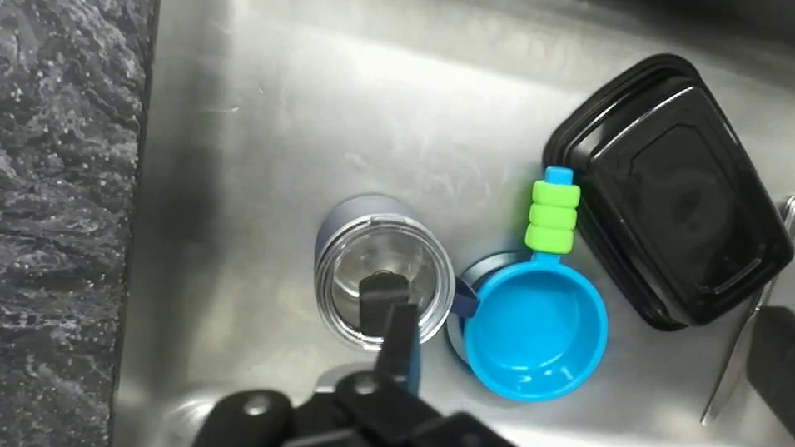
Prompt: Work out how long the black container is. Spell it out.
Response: twenty-one centimetres

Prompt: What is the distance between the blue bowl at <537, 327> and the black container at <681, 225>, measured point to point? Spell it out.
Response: fourteen centimetres

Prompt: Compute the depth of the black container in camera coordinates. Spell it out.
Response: forty-seven centimetres

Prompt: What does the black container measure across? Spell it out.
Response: fourteen centimetres

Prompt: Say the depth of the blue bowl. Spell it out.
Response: fifty-two centimetres

